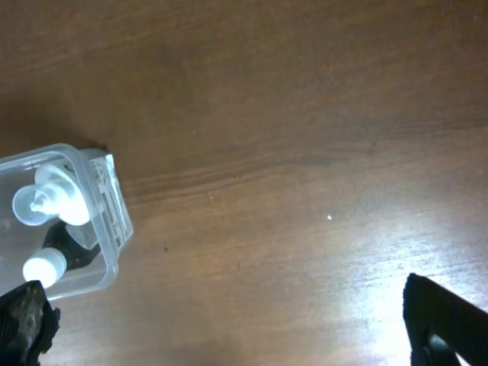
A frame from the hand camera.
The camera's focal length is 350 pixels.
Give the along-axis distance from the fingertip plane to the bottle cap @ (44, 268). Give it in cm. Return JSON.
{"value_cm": 15.6}
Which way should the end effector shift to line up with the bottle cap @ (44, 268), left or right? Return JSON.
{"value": "left"}
